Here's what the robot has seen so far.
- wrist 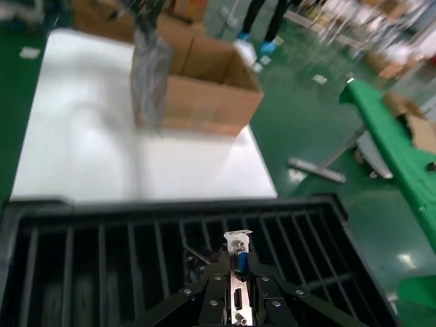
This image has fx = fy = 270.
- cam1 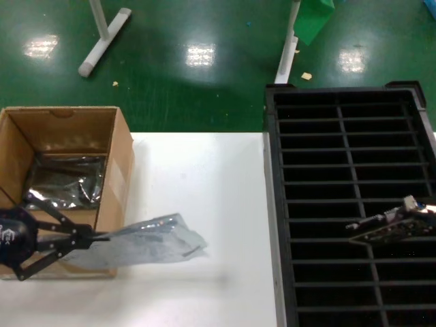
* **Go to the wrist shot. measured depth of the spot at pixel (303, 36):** 4.09 m.
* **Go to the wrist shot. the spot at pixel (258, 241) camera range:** 0.50 m.
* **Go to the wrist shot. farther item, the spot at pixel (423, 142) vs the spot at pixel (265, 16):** The spot at pixel (265, 16).
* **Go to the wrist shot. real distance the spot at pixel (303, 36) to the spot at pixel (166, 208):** 4.42 m.
